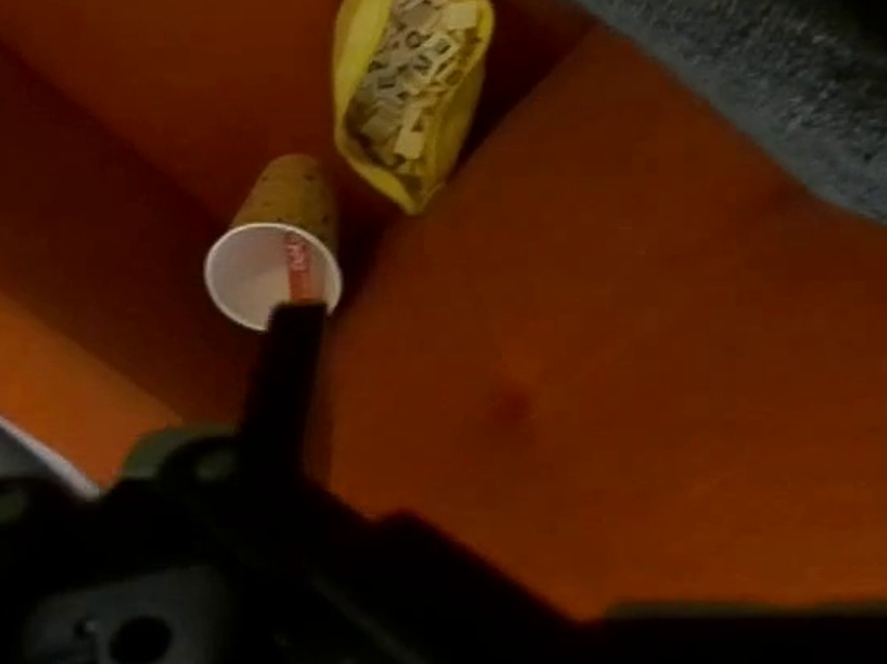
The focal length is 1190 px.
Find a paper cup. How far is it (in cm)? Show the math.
Pixel: (275, 249)
Edges: (211, 248), (335, 237)
Span in the image = √((335 - 211)² + (248 - 237)²) = 124 px
Actual span ≈ 8.1 cm
Distance = focal length × actual span / span in the image = 1190 × 8.1 / 124 = 77.7 cm
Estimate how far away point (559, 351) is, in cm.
62.9
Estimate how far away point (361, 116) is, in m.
0.802
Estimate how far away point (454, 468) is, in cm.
65.2
